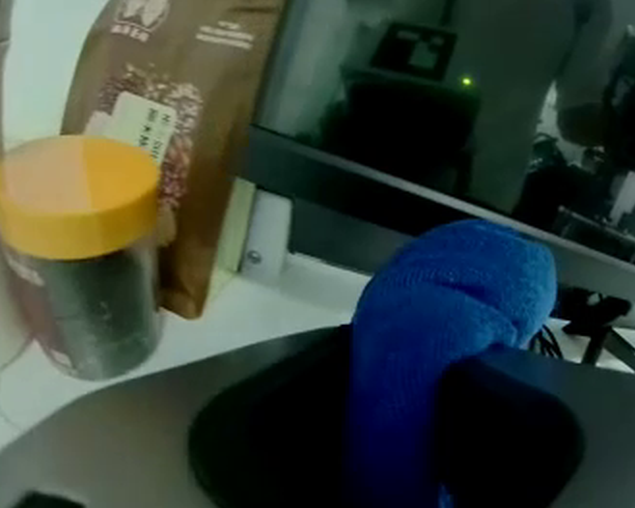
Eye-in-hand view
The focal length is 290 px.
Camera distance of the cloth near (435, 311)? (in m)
Roughly 0.079 m.

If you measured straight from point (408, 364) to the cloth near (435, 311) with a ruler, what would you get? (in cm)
1.6 cm or so.

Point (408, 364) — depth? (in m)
Roughly 0.078 m from the viewpoint.

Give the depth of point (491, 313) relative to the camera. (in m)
It's about 0.076 m away.

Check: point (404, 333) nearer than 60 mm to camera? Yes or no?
No

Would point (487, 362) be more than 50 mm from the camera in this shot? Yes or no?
Yes

